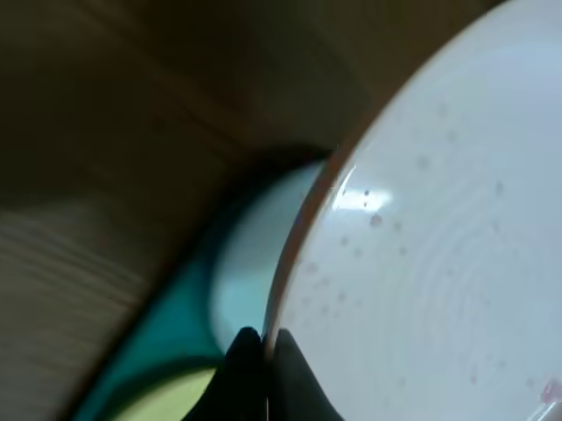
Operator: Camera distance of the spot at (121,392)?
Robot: About 9.9 inches
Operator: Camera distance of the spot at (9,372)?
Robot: About 8.4 inches
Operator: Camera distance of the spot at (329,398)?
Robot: About 4.2 inches
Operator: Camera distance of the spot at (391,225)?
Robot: About 3.8 inches
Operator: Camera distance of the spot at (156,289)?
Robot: About 9.8 inches
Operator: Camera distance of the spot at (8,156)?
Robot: About 7.4 inches
